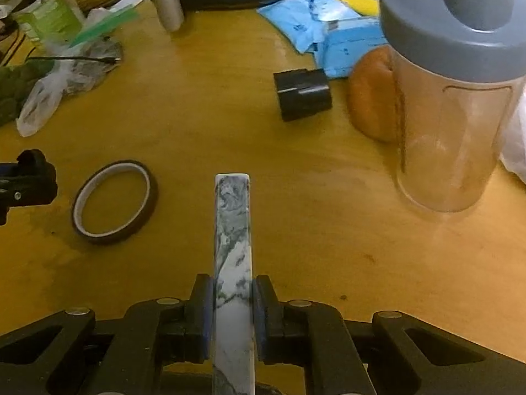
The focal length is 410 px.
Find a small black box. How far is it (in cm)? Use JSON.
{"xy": [301, 94], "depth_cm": 34.5}
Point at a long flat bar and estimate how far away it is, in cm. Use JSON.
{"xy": [233, 237], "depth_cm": 13.1}
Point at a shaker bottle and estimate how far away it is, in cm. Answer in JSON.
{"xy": [459, 68], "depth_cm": 15.5}
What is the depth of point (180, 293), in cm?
31.1
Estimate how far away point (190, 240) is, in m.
0.34
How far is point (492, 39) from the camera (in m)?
0.14
